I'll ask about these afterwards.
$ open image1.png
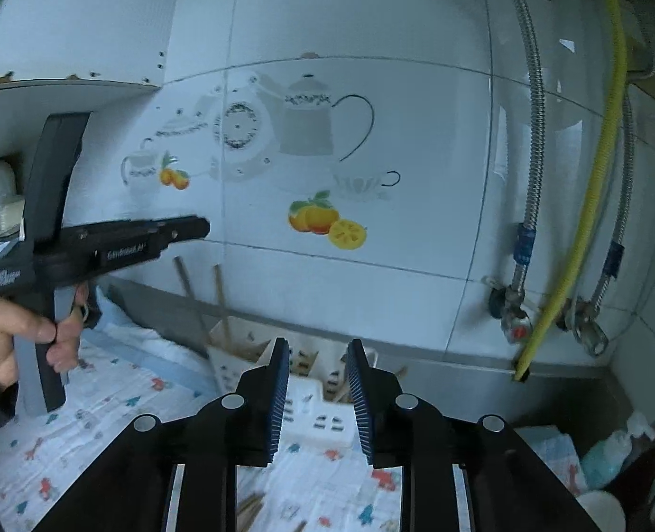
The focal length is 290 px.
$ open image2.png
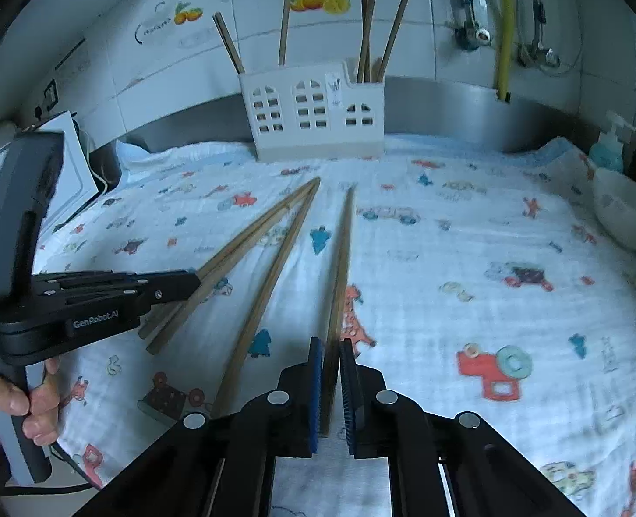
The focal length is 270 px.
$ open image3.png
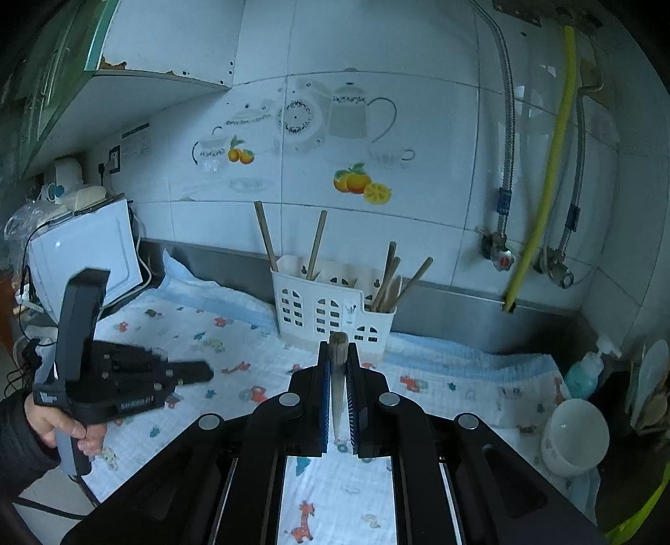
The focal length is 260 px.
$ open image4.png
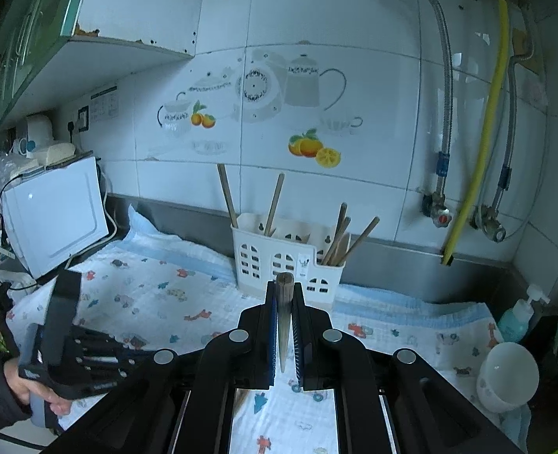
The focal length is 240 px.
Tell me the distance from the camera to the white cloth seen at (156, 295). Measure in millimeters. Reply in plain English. That's 417 millimeters.
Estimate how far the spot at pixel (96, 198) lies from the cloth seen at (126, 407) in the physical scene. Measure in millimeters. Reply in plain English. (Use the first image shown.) 409 millimeters
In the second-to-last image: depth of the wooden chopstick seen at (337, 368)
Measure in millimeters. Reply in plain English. Depth: 115 millimeters.
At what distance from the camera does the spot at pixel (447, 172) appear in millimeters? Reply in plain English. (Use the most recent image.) Looks like 357 millimeters.
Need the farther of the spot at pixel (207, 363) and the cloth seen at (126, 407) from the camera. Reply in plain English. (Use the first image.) The more distant is the spot at pixel (207, 363).
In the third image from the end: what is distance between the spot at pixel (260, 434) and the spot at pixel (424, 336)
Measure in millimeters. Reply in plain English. Best guess: 105 millimeters.
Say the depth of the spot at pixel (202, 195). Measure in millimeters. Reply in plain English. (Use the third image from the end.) 322 millimeters or so.
